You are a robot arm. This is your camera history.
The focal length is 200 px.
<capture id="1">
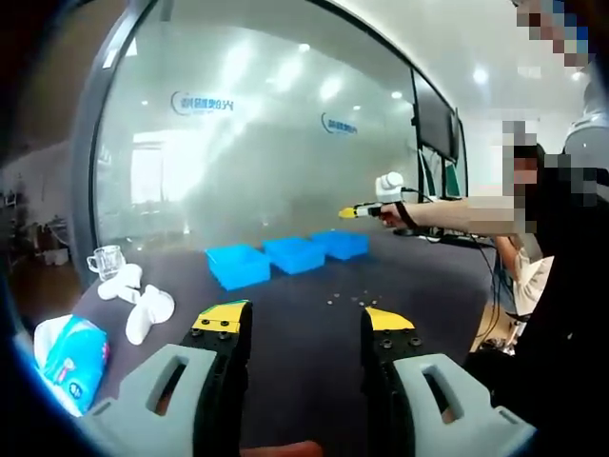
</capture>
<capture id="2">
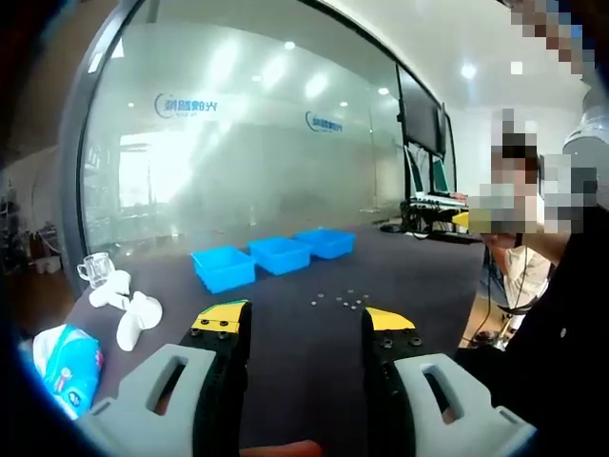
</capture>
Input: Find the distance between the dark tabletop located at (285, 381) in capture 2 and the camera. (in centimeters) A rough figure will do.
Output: 17 centimeters
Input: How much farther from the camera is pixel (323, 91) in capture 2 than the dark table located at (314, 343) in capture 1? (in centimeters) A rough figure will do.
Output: 66 centimeters
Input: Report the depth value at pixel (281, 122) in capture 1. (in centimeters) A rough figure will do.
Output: 74 centimeters
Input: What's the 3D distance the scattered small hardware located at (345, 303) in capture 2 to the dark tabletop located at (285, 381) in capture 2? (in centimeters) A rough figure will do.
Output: 19 centimeters
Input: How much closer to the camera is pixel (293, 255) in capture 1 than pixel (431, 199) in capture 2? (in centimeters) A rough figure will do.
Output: 32 centimeters
